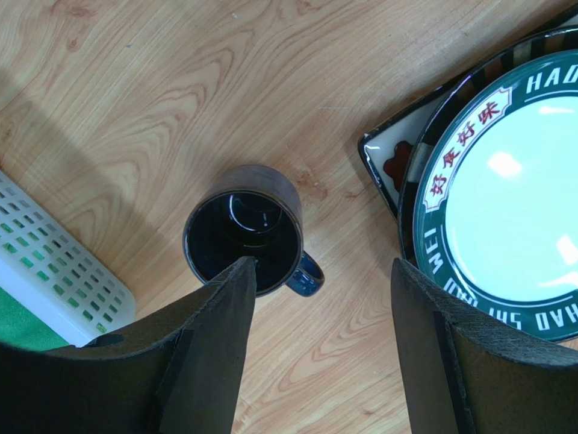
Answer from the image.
### Which way should the camera pan to push the plate at [562, 185] further from the centre of the view, right or left?
left

### Which side edge of the image, left or right, would the plate at [562, 185] reach first if pushed sideways along the shortest route out?
right

